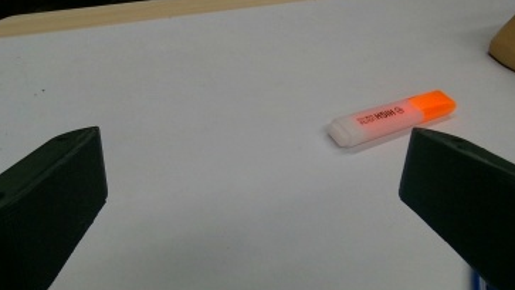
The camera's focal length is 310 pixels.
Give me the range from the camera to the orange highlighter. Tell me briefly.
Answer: 24.6 centimeters, roughly.
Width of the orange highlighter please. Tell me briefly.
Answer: Maybe 2.3 centimeters.
